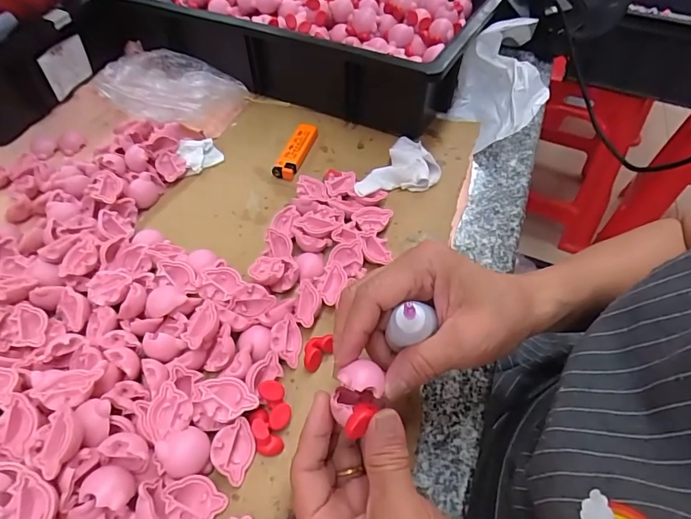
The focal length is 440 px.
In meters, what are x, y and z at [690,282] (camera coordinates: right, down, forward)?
(0.173, 0.011, 0.221)

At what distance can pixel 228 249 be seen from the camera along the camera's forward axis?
1.313ft

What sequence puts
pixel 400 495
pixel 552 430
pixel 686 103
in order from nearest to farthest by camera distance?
pixel 400 495 < pixel 552 430 < pixel 686 103

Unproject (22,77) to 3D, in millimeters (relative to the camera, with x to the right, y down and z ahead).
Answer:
(-358, -202, 490)

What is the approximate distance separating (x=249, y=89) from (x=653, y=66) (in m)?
1.05

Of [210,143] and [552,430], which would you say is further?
[210,143]

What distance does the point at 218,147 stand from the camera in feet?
1.58

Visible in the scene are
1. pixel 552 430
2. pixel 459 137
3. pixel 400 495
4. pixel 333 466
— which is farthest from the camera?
pixel 459 137

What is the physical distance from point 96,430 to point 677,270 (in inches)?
13.25

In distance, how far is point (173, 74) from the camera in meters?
0.53

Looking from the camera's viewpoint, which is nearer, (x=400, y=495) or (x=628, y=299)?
(x=400, y=495)

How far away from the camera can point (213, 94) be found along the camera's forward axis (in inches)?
18.17

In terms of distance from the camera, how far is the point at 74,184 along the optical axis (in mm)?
419

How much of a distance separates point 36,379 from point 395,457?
232mm

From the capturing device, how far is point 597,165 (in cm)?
125.6

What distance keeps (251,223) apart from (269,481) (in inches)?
8.91

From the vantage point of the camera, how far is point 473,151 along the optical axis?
494 mm

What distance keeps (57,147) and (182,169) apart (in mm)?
157

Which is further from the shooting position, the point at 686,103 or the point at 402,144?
the point at 686,103

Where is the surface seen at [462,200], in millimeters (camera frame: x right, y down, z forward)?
(118, -60, 446)

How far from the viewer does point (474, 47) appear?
1.737 feet

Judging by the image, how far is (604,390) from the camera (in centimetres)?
23.3

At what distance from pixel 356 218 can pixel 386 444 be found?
224mm
